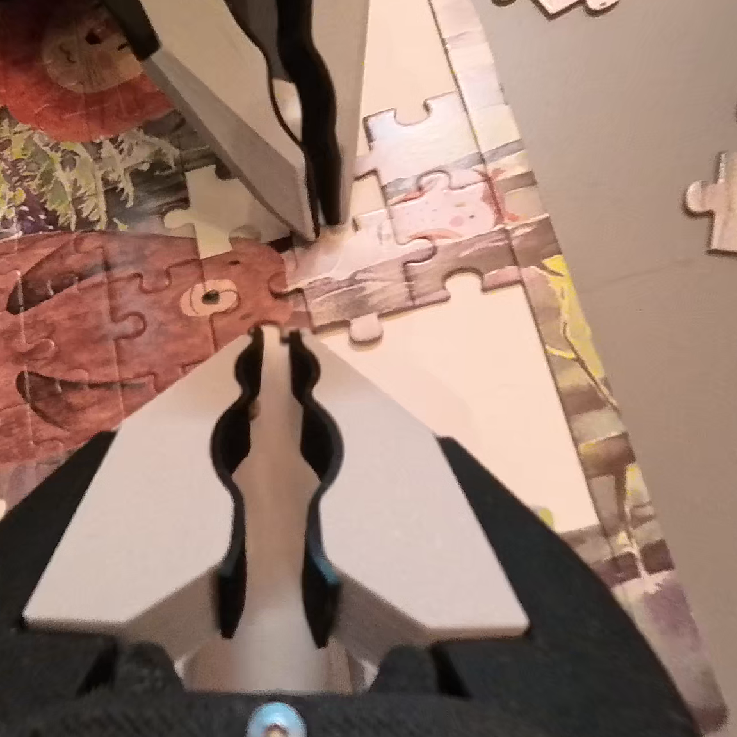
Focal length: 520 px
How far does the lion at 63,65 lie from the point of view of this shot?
7.0 inches
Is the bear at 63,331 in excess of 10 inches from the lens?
no
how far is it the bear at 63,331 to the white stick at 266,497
3.4 inches
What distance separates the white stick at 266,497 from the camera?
5.7 inches
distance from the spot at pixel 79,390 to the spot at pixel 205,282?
2.1 inches
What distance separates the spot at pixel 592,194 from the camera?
6.6 inches
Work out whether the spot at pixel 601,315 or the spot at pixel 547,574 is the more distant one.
the spot at pixel 601,315
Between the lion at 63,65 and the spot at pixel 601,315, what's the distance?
8.1 inches
